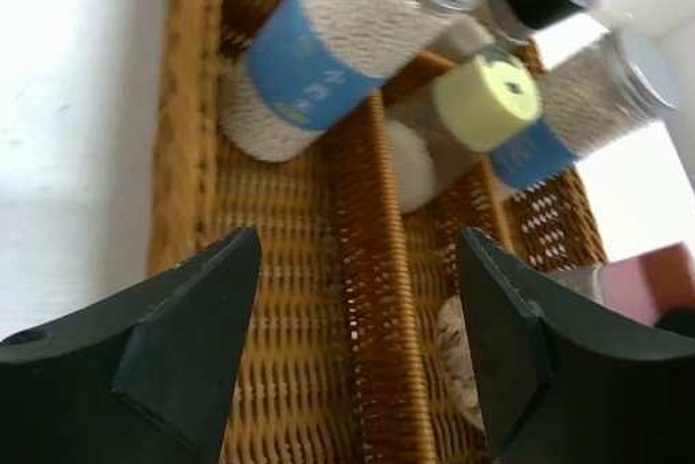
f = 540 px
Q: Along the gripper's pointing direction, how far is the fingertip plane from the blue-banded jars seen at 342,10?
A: ~0.103 m
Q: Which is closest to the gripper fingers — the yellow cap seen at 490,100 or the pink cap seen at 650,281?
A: the pink cap
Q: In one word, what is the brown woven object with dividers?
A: Basket
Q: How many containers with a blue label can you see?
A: I can see two containers with a blue label.
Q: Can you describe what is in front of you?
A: I see a brown wicker basket with dividers on a white surface, with my two dark gripper fingers in the foreground. Several clear containers are in it, including some with blue labels, one with a yellow-green cap and one with a pink cap. The part of the basket between my fingers is mostly empty.
